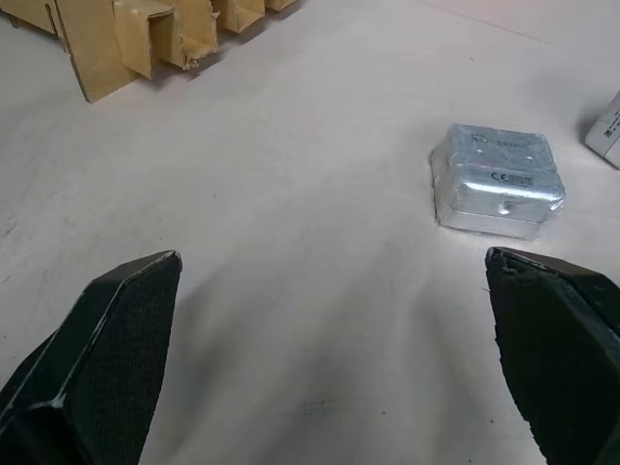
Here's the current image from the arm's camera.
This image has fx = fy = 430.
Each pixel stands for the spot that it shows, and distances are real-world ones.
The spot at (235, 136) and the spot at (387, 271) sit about 0.094 metres from each other.
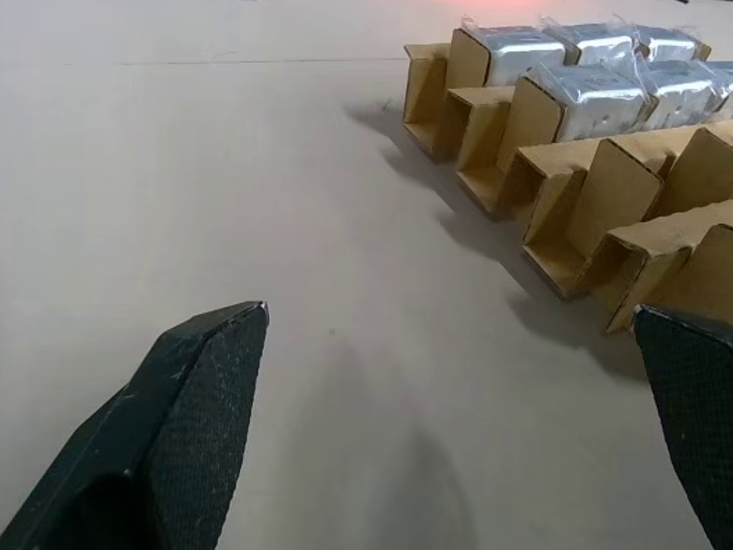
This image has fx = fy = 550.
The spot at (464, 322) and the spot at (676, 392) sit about 0.080 metres from each other.
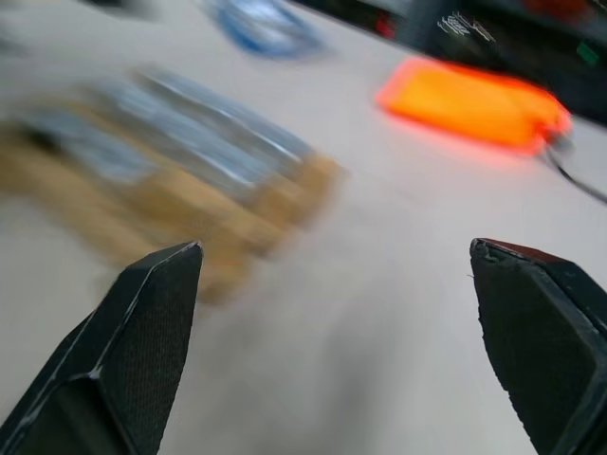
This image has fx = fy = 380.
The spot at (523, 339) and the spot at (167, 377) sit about 0.072 metres from each other.
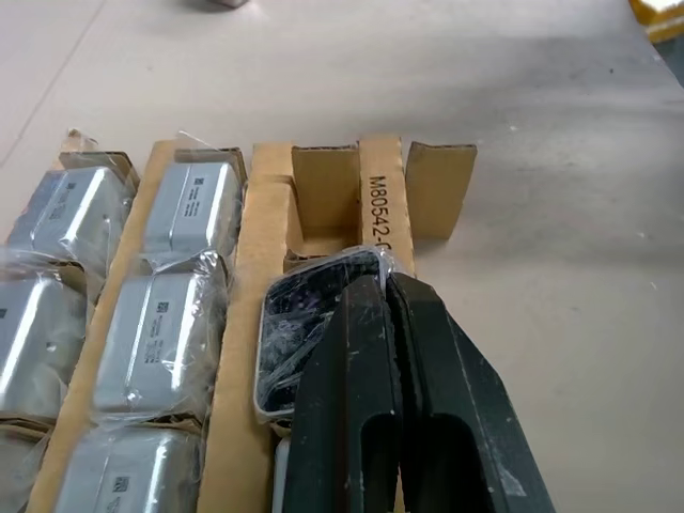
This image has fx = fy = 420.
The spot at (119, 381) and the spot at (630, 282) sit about 0.191 metres from each other.
